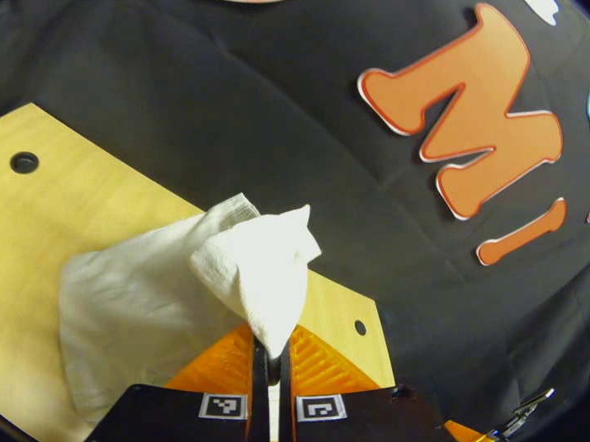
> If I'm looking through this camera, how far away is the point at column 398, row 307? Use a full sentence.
As far as I can tell, the point at column 398, row 307 is 30.9 inches from the camera.
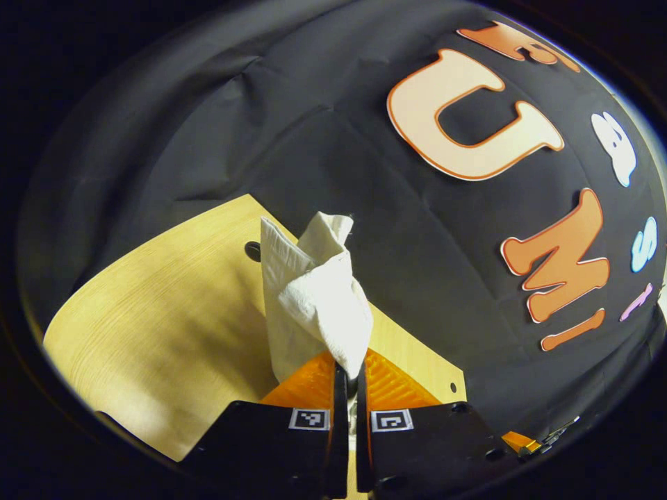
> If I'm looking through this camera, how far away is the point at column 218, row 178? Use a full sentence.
As far as I can tell, the point at column 218, row 178 is 17.7 inches from the camera.
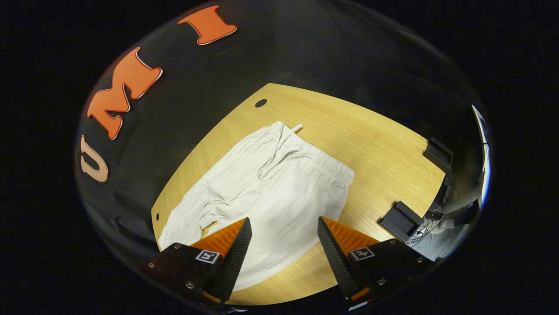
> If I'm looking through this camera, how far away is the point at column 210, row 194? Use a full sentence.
As far as I can tell, the point at column 210, row 194 is 14.9 inches from the camera.
